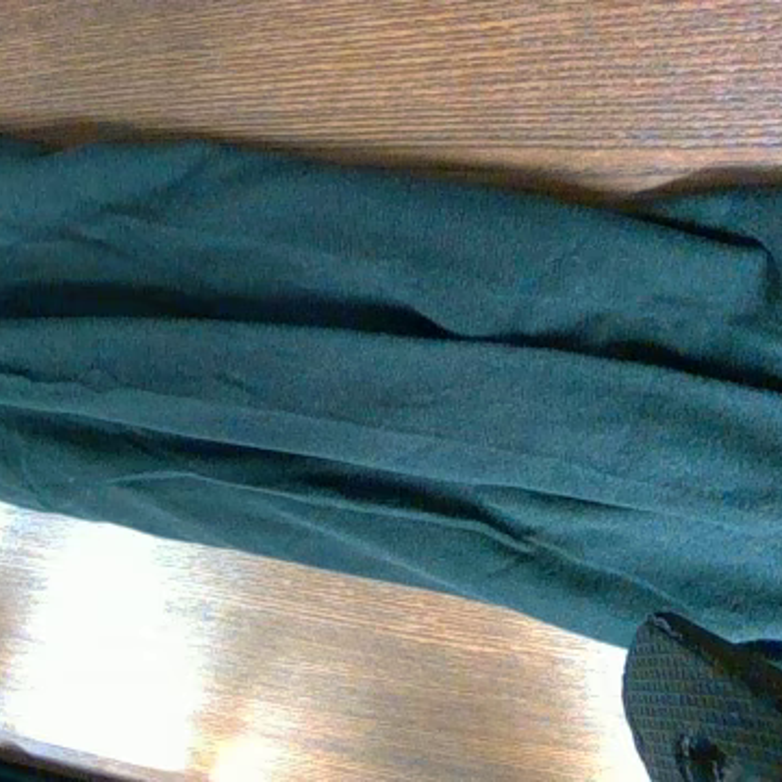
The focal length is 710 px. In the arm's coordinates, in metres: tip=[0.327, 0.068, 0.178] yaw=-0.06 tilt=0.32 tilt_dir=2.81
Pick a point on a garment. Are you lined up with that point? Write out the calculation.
Garment: pixel (329, 413)
Where the gripper would land: (454, 325)
Gap right in the image ~ -0.045 m
Gap up in the image ~ -0.038 m
Image right, in the arm's axes = (cos(yaw), sin(yaw)) = (cos(-0.06), sin(-0.06)) = (0.998, -0.060)
Image up, in the arm's axes = (-sin(yaw), cos(yaw)) = (0.060, 0.998)
Move = gap right * image right + gap up * image up = -0.045 * (0.998, -0.060) + (-0.038) * (0.060, 0.998) = (-0.047, -0.035) m
Target = tip + move = (0.327, 0.068) + (-0.047, -0.035) = (0.280, 0.033) m
Length of the move = sqrt((-0.047)**2 + (-0.035)**2) = 0.059 m
Lined up (within 0.02 m)? 0.059 >= 0.02, so no
